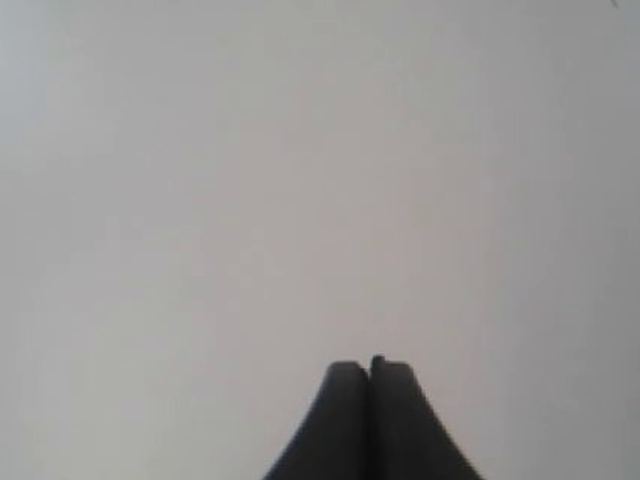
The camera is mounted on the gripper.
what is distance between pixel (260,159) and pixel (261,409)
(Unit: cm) Approx. 9.5 centimetres
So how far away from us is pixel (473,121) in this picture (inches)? Approx. 11.6 inches
